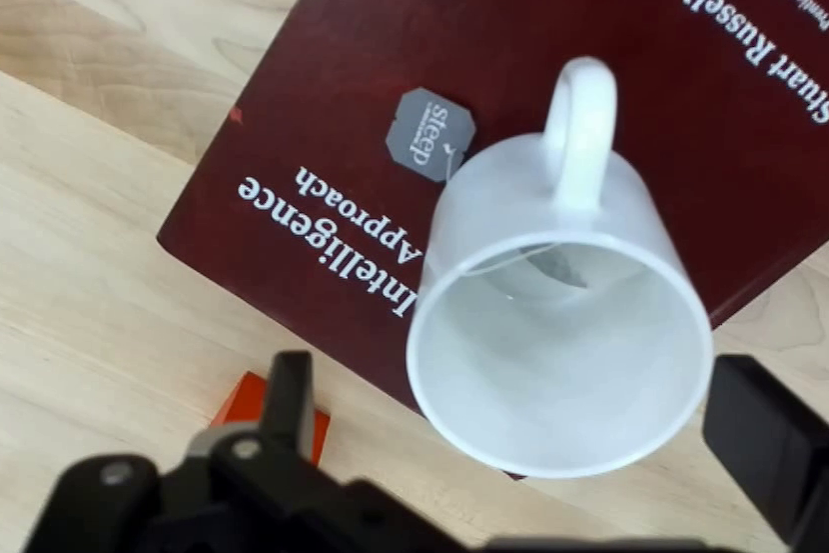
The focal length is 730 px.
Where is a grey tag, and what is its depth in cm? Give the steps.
Location: (429, 133)
Endpoints: (411, 170), (446, 99)
Size in the image = sqrt((446 - 411)**2 + (170 - 99)**2) = 79 px
Physical size ~ 2.7 cm
Depth = focal length * physical size / size in the image = 730 * 2.7 / 79 = 24.9 cm
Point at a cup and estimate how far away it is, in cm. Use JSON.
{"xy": [561, 363], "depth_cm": 24.3}
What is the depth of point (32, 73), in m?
0.303
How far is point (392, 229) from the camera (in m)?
0.276
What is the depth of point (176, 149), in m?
0.313
